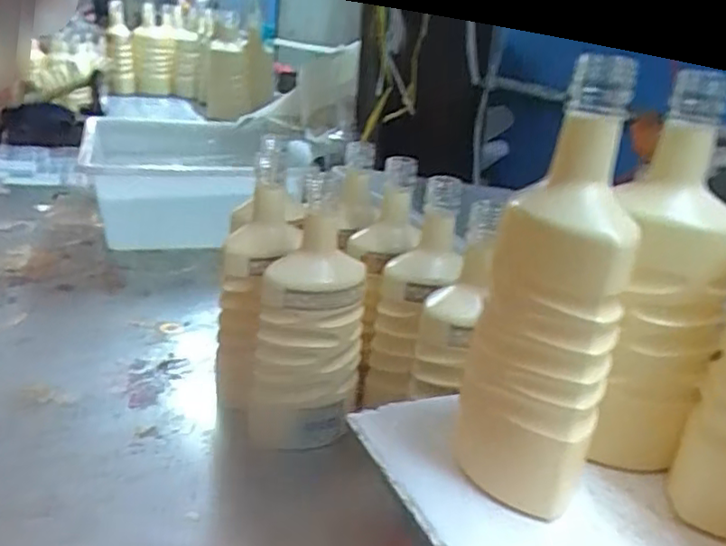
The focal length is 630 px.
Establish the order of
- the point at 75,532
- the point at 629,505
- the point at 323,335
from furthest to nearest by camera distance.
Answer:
the point at 323,335, the point at 75,532, the point at 629,505

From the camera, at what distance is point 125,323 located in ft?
2.646

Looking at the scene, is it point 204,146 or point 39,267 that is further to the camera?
point 204,146

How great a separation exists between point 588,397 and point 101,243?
865 mm

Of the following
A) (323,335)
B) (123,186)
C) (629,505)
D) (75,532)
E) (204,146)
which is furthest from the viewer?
(204,146)

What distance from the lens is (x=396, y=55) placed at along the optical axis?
1.070 meters

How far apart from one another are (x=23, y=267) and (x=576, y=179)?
82.2cm

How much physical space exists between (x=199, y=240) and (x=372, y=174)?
458 mm

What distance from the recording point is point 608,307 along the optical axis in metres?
0.334

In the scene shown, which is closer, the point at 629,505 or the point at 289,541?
the point at 629,505

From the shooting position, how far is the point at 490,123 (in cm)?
109.4

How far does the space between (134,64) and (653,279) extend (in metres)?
1.038

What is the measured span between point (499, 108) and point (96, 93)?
74.0 centimetres

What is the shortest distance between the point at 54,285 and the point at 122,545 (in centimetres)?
49.1

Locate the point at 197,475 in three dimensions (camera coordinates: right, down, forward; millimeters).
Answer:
(-148, 180, 564)

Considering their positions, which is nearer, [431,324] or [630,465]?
[630,465]

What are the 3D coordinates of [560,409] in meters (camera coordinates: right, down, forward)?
(0.109, 0.075, 0.348)

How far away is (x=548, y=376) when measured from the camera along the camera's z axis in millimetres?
348

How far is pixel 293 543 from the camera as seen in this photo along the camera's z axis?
0.509m

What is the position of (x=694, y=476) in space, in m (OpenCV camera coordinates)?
(0.203, 0.124, 0.387)

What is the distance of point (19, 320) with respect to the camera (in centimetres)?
77.0

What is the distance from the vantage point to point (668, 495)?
15.91 inches

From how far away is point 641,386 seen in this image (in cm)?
40.6
